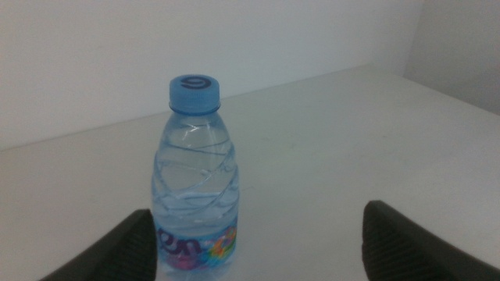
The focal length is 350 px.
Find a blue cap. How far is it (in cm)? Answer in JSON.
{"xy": [195, 101], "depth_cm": 21.2}
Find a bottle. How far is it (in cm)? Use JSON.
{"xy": [195, 191], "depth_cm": 23.0}
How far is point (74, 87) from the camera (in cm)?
45.5
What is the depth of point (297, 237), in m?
0.339
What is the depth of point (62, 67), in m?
0.435
